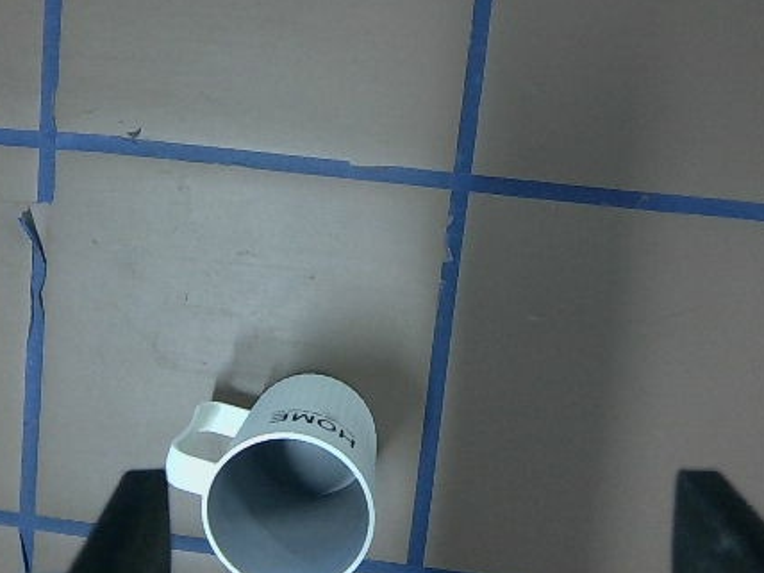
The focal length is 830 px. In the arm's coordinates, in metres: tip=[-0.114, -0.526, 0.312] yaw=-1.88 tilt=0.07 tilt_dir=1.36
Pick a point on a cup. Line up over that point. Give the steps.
Cup: at (288, 493)
Spot straight below the gripper: (414, 231)
Error right in the picture: about -0.074 m
Error up in the picture: about -0.153 m
Picture right, in the arm's axes = (cos(yaw), sin(yaw)) = (cos(-1.88), sin(-1.88)) = (-0.304, -0.953)
Picture up, in the arm's axes = (-sin(yaw), cos(yaw)) = (0.953, -0.304)
Move = error right * picture right + error up * picture up = -0.074 * (-0.304, -0.953) + (-0.153) * (0.953, -0.304) = (-0.123, 0.117) m
New position = tip + move = (-0.114, -0.526) + (-0.123, 0.117) = (-0.237, -0.409) m
Distance to move = sqrt((-0.123)^2 + 0.117^2) = 0.170 m
Already lined up (within 0.02 m)? 0.170 >= 0.02, so no
